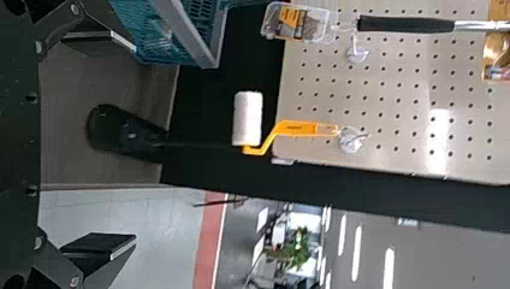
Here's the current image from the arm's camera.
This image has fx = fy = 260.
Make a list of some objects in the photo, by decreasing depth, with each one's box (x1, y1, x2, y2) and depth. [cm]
teal plastic basket: [109, 0, 265, 66]; 46.0 cm
white pegboard: [273, 0, 510, 184]; 45.4 cm
clear plastic package: [261, 2, 340, 43]; 42.1 cm
white paint roller: [232, 92, 263, 147]; 39.3 cm

